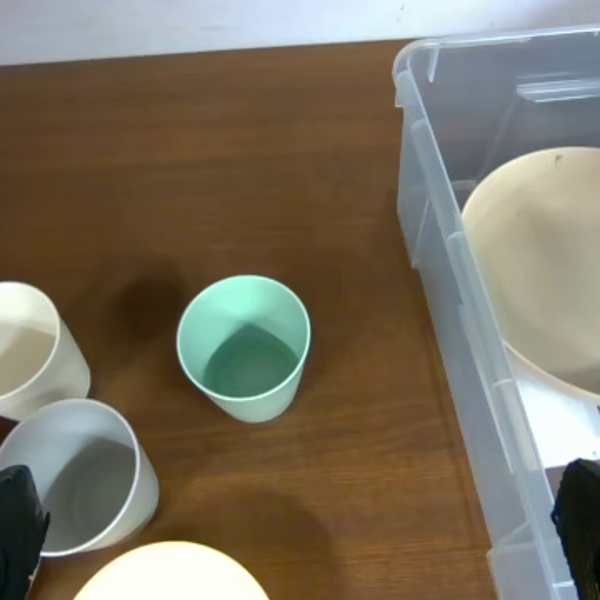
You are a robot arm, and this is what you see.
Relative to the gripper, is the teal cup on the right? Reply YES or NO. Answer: NO
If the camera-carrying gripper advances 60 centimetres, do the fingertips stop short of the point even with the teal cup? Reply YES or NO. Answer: NO
